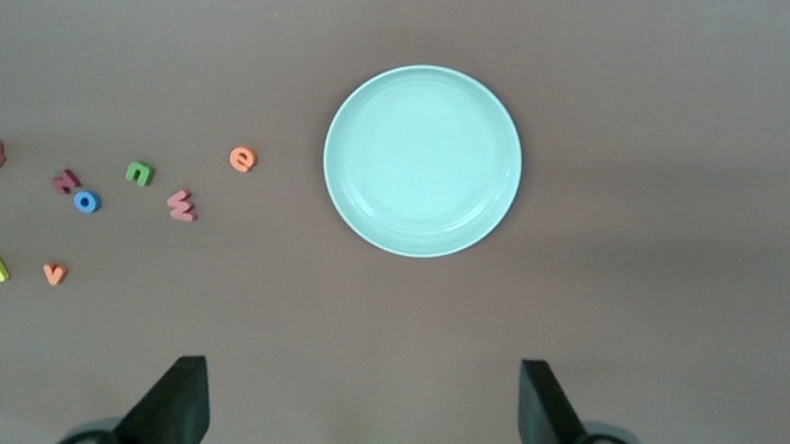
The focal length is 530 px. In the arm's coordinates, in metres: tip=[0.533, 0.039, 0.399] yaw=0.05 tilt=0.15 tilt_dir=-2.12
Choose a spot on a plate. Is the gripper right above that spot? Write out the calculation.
Plate: pixel (423, 152)
Going straight down, the gripper lands at: (421, 145)
Gap right in the picture ≈ 0.001 m
Gap up in the picture ≈ -0.008 m
Picture right, in the arm's axes = (cos(yaw), sin(yaw)) = (cos(0.05), sin(0.05)) = (0.999, 0.050)
Picture up, in the arm's axes = (-sin(yaw), cos(yaw)) = (-0.050, 0.999)
Move = gap right * picture right + gap up * picture up = 0.001 * (0.999, 0.050) + (-0.008) * (-0.050, 0.999) = (0.001, -0.008) m
New position = tip + move = (0.533, 0.039) + (0.001, -0.008) = (0.534, 0.031) m
Distance to move = sqrt(0.001^2 + (-0.008)^2) = 0.008 m
Lined up (within 0.02 m)? 0.008 < 0.02, so yes
